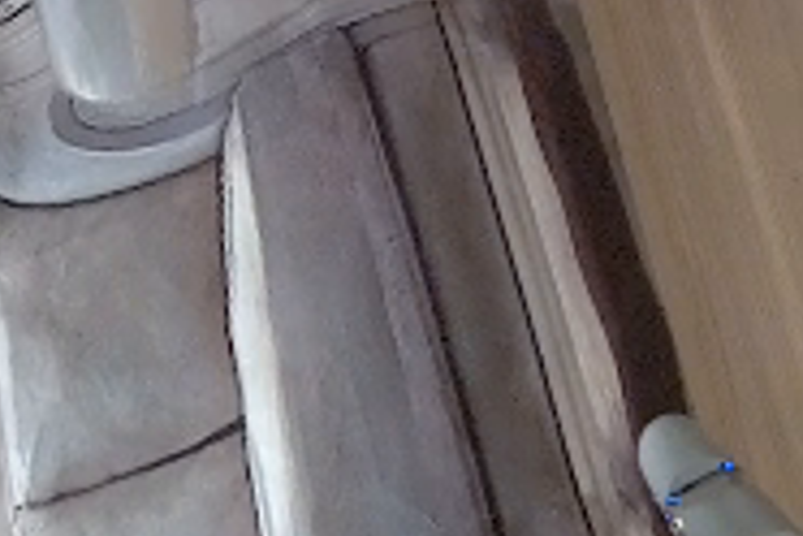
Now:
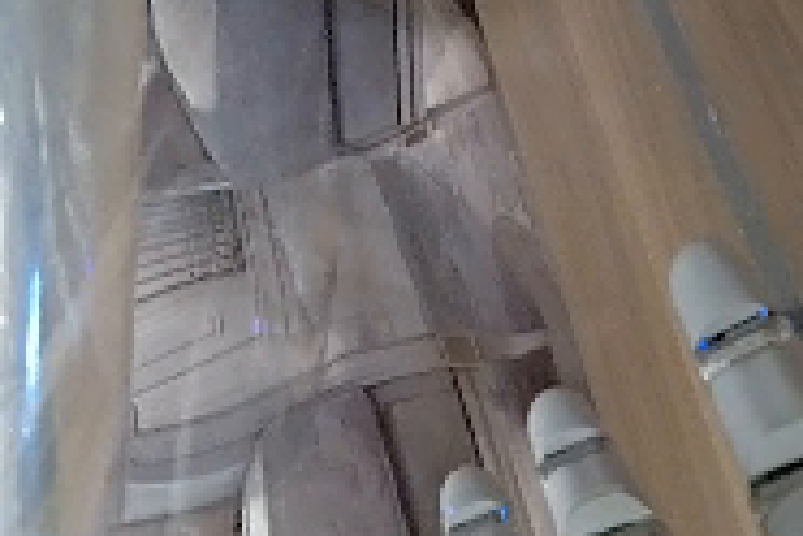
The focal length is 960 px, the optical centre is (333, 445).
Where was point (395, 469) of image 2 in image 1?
[376, 111]
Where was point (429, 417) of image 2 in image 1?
[411, 54]
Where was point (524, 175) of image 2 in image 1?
out of view
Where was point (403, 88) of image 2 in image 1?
out of view
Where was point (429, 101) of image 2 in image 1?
out of view
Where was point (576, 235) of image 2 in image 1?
out of view
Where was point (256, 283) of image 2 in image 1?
out of view
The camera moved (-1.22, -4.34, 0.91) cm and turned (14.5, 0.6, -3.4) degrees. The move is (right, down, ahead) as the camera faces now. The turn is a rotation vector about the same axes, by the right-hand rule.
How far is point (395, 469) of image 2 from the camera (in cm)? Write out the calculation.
Same point in image 1: (376, 111)
Lens distortion: small, but non-square pixels can throw off triangulation
Estimated depth ≈ 56.4 cm
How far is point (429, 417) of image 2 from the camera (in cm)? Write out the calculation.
Same point in image 1: (411, 54)
Lens distortion: small, but non-square pixels can throw off triangulation
Estimated depth ≈ 58.0 cm
